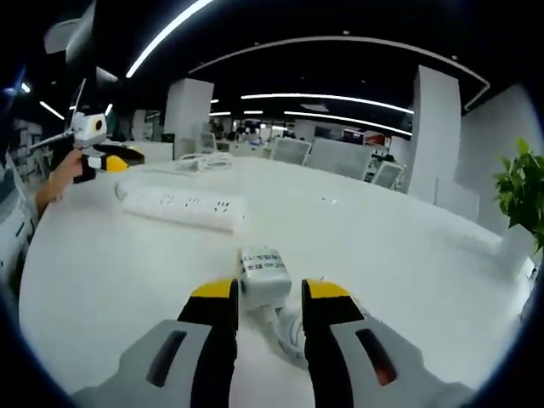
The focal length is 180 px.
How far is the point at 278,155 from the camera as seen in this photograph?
6.168ft

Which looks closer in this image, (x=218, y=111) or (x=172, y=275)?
(x=172, y=275)

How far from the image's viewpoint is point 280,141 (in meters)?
1.830

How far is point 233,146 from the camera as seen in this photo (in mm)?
3097

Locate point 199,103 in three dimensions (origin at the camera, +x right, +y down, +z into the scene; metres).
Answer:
(-1.950, -2.753, 4.078)

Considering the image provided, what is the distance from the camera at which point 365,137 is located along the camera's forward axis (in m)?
3.889

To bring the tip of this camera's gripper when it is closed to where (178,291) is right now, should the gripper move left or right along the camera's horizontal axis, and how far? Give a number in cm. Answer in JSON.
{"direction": "left", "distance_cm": 9.0}

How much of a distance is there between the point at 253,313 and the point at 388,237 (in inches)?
10.61

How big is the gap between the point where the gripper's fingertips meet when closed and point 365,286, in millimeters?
98

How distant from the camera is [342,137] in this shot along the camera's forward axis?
416.8 centimetres

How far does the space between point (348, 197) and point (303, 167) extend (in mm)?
508

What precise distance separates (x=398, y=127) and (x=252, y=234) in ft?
15.649

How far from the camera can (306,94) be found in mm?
3884

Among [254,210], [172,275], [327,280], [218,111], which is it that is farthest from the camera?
[218,111]

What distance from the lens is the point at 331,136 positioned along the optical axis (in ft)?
14.063

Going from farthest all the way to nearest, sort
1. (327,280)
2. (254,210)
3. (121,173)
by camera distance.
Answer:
(121,173) → (254,210) → (327,280)

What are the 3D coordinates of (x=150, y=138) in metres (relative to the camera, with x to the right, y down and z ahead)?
(-3.529, -1.944, 4.182)

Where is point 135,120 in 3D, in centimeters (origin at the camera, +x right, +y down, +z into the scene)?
(-393.0, -243.9, 370.4)

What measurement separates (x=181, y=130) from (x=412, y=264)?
4.935 metres

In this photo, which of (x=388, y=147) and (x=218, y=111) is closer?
(x=388, y=147)

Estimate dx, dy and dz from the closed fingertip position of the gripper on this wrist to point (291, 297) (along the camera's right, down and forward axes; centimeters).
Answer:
(0.6, 2.6, 1.4)

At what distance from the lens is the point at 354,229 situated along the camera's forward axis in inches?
11.44

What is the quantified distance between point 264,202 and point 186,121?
15.588 ft

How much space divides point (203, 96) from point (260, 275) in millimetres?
5357

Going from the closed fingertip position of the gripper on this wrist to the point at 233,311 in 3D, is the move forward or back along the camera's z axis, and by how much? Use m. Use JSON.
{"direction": "back", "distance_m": 0.055}

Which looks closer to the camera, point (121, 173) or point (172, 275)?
point (172, 275)

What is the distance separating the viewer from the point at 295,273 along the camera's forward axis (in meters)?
0.173
